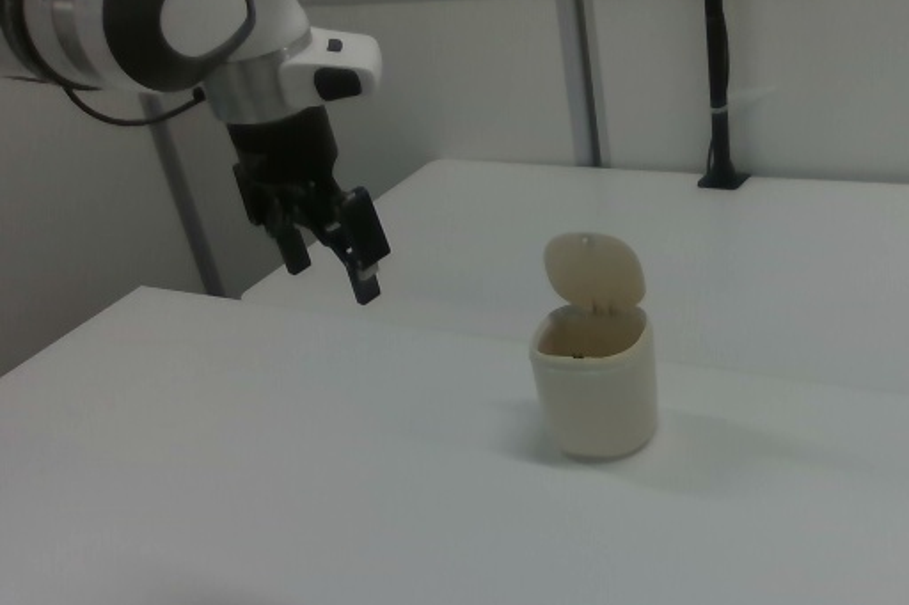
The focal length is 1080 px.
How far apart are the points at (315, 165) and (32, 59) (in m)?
0.202
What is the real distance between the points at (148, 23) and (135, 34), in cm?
1.0
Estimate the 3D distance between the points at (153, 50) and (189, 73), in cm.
3.0
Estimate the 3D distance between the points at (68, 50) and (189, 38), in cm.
7.5
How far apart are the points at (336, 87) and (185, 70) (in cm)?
12.5
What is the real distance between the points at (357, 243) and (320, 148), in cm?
7.7
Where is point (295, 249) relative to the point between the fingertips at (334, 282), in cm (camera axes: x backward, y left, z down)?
-1.1, 3.6, -3.0
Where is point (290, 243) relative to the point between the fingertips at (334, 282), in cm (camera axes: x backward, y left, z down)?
-0.5, 3.9, -3.4
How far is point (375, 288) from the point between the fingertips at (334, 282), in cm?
5.6
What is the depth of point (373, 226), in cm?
84.1
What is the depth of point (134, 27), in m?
0.649
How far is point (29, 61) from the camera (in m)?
0.699
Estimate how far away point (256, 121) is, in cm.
79.4
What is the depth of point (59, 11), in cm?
65.7
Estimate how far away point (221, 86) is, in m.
0.765
